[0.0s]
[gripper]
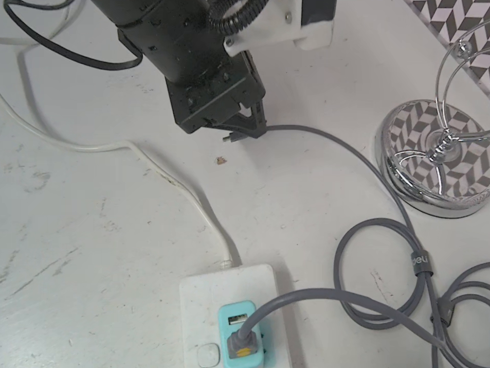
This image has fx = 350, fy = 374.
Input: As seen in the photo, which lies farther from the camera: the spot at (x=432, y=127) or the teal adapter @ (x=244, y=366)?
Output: spot at (x=432, y=127)
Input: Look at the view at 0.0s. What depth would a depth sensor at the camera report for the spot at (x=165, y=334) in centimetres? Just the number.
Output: 28.8
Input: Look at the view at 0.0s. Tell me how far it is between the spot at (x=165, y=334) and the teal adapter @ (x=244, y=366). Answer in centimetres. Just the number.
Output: 8.8
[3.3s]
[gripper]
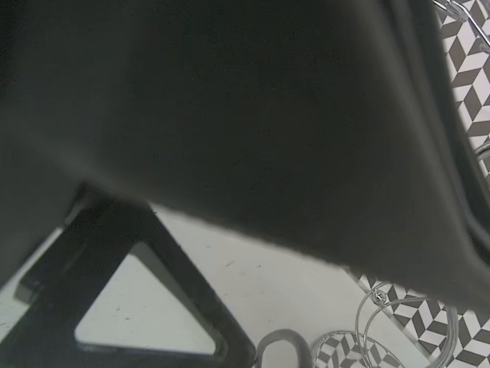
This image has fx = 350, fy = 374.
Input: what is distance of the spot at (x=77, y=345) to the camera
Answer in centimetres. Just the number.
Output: 8.0
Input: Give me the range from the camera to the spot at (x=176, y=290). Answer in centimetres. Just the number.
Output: 9.4
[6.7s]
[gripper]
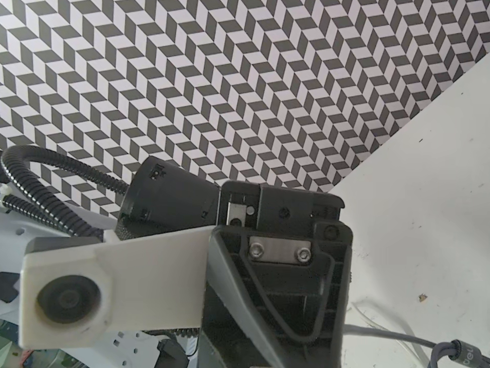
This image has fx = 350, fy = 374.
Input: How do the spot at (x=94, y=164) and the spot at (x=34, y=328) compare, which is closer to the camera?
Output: spot at (x=34, y=328)
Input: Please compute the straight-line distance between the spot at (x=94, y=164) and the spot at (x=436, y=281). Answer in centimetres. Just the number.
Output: 61.1
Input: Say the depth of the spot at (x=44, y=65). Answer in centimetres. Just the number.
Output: 60.8
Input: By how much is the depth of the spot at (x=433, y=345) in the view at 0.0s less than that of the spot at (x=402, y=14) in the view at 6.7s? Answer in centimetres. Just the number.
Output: 30.0
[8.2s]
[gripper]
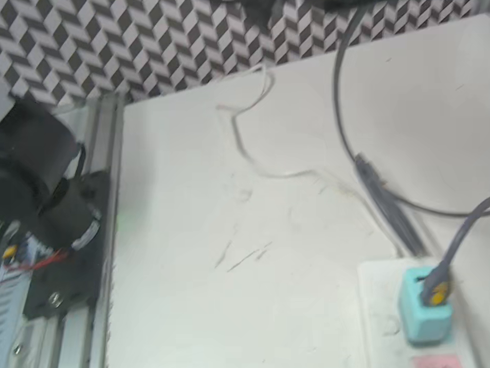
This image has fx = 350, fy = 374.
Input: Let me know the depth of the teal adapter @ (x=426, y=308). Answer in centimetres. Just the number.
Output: 22.9
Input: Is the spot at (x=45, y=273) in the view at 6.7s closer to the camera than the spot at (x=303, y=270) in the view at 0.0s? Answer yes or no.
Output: Yes
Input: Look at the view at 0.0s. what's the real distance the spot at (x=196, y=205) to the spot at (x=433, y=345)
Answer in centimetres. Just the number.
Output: 24.9
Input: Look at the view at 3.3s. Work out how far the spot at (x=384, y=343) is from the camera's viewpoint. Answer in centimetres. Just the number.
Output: 46.6
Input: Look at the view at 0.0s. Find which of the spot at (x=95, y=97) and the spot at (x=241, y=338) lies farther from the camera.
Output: spot at (x=95, y=97)
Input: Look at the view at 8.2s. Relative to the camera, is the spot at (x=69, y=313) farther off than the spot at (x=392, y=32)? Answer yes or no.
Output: No
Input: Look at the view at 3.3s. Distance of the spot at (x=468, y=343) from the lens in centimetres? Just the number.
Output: 39.5
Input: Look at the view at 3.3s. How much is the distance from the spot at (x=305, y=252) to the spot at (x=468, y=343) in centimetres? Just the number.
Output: 47.6
